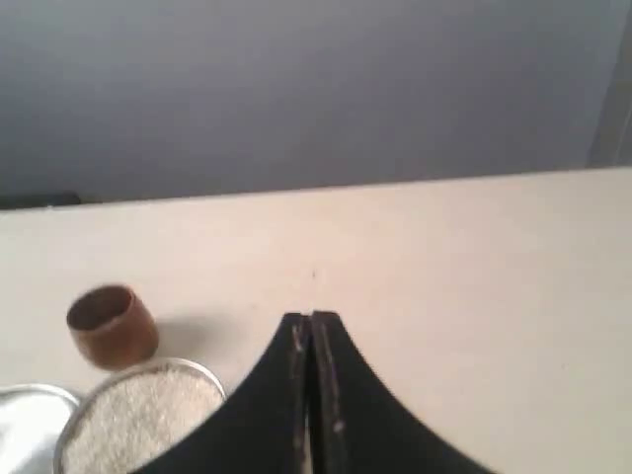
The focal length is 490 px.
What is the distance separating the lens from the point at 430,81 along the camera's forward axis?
2.874 feet

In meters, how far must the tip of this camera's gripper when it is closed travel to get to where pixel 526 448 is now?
0.371

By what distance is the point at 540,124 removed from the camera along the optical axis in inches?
37.35

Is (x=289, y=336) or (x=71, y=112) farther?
(x=71, y=112)

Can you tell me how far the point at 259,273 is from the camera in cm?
60.0

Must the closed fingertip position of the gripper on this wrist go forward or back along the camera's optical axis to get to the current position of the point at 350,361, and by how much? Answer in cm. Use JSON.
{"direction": "back", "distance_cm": 2.9}

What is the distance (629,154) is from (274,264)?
80.0cm

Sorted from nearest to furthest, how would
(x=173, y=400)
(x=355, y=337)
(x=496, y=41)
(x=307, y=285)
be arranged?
(x=173, y=400) < (x=355, y=337) < (x=307, y=285) < (x=496, y=41)

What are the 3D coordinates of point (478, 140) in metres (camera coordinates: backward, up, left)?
(-0.965, 0.151, -0.323)

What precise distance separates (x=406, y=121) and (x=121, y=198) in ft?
1.955

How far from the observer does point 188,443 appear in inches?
2.57

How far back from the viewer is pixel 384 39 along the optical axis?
2.697 ft

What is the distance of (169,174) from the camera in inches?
38.39

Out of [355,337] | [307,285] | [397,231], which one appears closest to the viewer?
[355,337]

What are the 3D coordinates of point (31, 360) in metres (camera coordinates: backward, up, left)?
(-0.535, -0.157, 0.309)

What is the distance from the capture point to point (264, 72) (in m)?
0.849

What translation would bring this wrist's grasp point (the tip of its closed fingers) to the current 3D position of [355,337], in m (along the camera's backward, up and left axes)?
(-0.390, -0.094, -0.043)

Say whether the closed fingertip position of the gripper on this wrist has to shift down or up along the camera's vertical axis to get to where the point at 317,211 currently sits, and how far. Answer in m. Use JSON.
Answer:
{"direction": "up", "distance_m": 0.039}

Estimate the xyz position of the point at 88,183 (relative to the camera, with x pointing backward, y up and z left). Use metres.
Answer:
(-0.982, 0.068, 0.454)

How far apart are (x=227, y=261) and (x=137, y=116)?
41.9 cm

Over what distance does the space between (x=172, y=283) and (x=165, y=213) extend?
0.502ft

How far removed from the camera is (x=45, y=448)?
0.433 m

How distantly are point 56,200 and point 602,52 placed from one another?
1.057 meters

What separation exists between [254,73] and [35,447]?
0.632m

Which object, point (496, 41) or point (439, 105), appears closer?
point (496, 41)

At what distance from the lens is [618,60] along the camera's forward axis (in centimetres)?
87.0

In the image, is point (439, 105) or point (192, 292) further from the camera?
point (439, 105)
